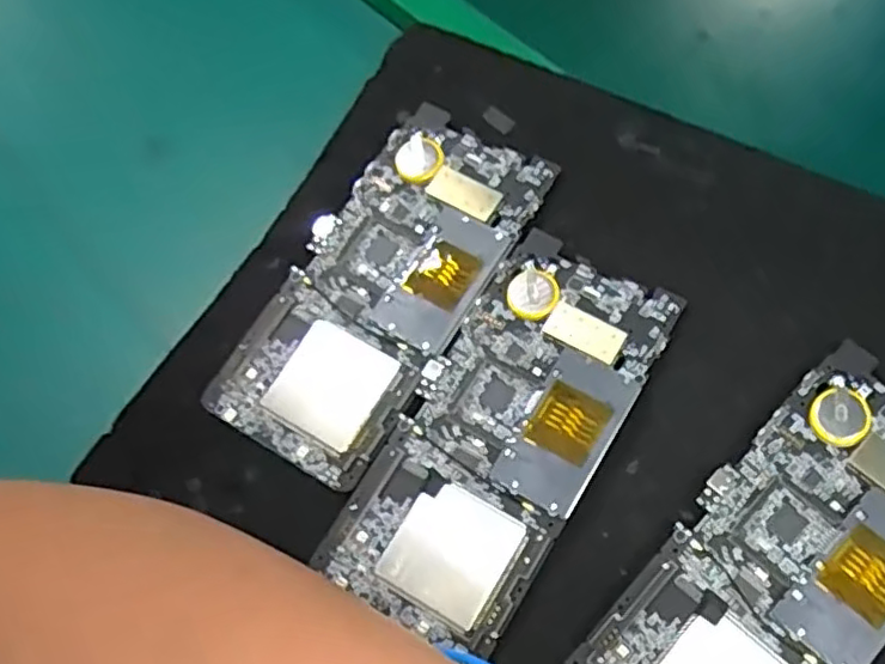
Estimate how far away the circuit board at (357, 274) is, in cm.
29.0
